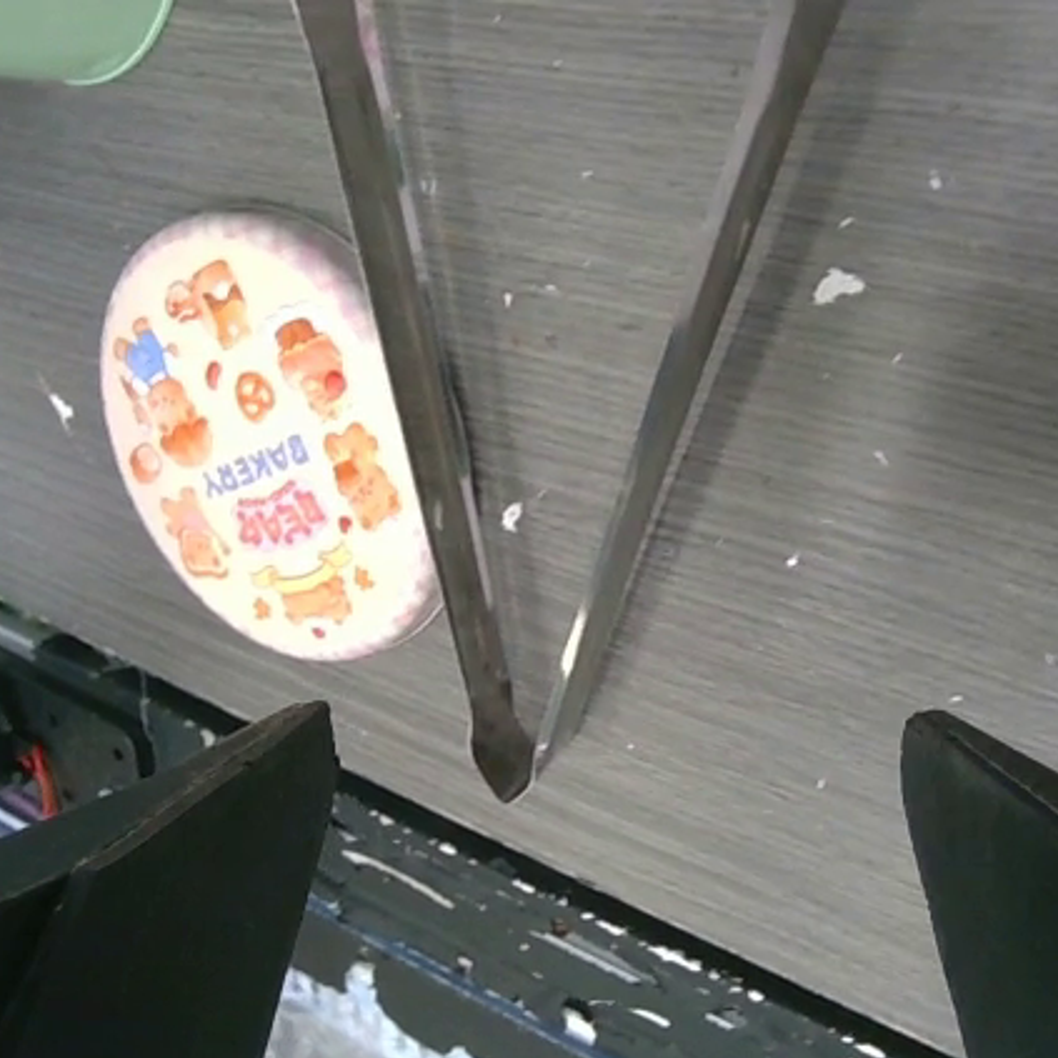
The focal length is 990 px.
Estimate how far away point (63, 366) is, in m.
0.33
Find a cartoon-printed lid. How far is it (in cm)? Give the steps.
Location: (251, 418)
Edges: (202, 219), (311, 655)
Apparent span = sqrt((311 - 202)**2 + (655 - 219)**2) = 449 px
True span ~ 12.9 cm
Depth = focal length * true span / apparent span = 990 * 12.9 / 449 = 28.4 cm
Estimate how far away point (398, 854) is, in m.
0.35
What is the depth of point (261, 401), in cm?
27.7
